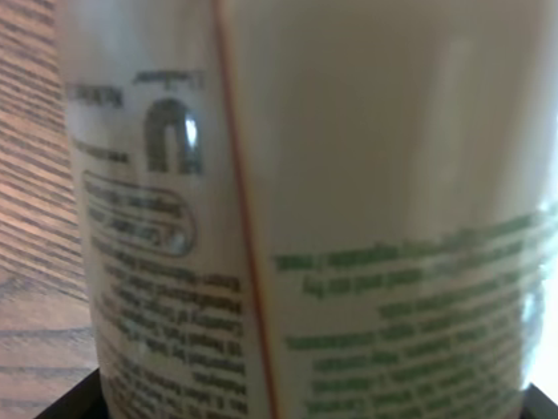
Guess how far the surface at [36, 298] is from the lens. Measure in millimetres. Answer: 116 millimetres from the camera.
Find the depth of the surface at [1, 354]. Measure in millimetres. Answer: About 123 millimetres from the camera.
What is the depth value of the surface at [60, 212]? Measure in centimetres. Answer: Its depth is about 10.8 centimetres.
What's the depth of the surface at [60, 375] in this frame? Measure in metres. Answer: It's roughly 0.124 metres from the lens.
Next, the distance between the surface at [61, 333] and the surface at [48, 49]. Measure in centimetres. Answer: Approximately 7.4 centimetres.
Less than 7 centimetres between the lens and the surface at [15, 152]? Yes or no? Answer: No
